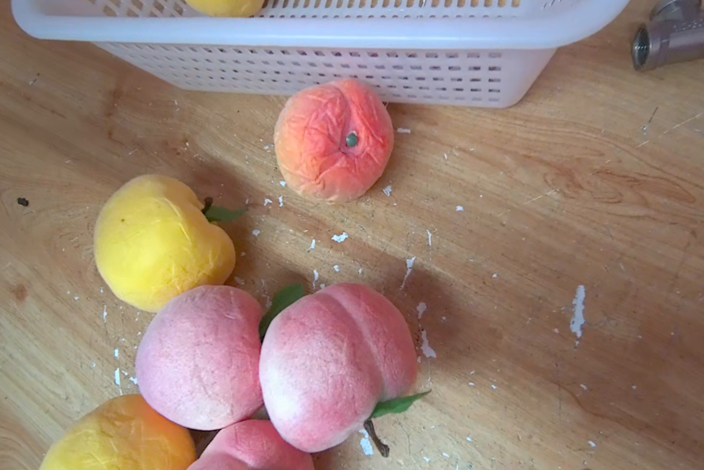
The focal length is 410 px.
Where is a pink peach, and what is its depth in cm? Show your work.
Position in the image: (338, 356)
Edges: (267, 408), (400, 314)
Apparent size = sqrt((400 - 267)**2 + (408 - 314)**2) = 163 px
Physical size ~ 7.7 cm
Distance = focal length * physical size / apparent size = 410 * 7.7 / 163 = 19.4 cm
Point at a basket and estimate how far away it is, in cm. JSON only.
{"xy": [443, 35], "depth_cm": 17.1}
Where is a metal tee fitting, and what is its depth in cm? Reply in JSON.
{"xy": [684, 33], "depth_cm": 23.6}
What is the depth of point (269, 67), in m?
0.259
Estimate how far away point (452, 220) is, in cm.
26.4
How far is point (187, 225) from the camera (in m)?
0.236
